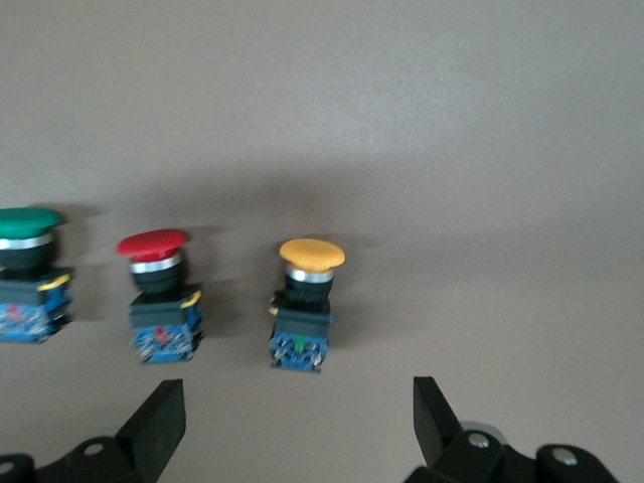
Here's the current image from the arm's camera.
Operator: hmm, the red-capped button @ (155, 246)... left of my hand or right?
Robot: left
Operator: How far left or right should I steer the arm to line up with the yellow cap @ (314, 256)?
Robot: 0.6 cm to the right
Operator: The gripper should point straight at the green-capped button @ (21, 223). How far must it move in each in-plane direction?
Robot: 16.4 cm to the left; 6.4 cm up
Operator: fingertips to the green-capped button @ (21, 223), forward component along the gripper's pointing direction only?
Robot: 6.9 cm
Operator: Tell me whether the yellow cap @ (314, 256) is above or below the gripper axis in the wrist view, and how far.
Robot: 4.4 cm up
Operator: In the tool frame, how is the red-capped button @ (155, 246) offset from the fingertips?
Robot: 8.7 cm to the left; 5.0 cm up; 7.0 cm forward
